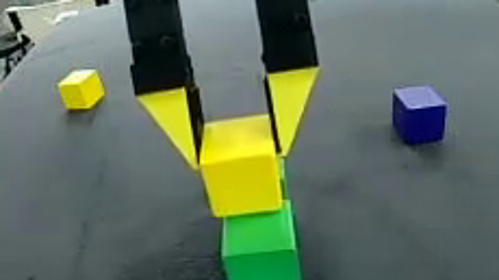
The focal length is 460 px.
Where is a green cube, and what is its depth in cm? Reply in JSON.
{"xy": [261, 263], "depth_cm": 18.6}
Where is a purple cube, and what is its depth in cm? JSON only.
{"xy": [419, 111], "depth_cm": 29.7}
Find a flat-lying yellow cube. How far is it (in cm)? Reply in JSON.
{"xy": [83, 90], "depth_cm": 41.6}
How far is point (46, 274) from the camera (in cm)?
27.0
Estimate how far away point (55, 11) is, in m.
1.376
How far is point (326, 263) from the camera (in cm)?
24.9
